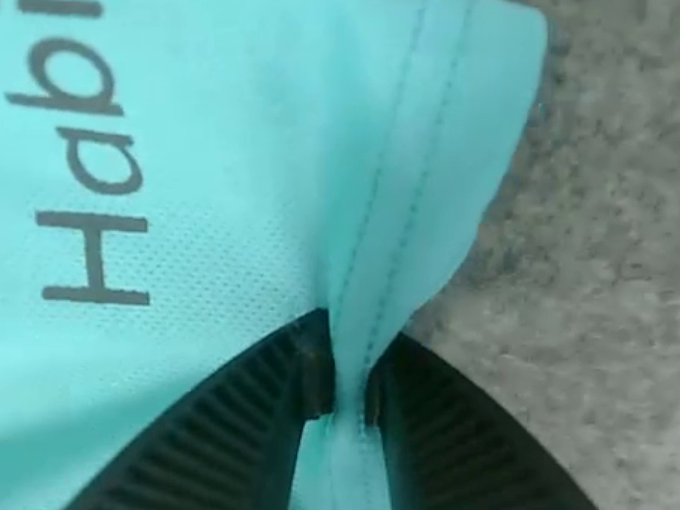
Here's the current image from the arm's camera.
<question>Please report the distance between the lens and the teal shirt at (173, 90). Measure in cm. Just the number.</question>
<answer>10.9</answer>
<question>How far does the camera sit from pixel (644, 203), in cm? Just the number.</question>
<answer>11.6</answer>
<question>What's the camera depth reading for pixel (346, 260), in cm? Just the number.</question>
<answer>11.6</answer>
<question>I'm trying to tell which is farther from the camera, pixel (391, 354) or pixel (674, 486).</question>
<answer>pixel (674, 486)</answer>
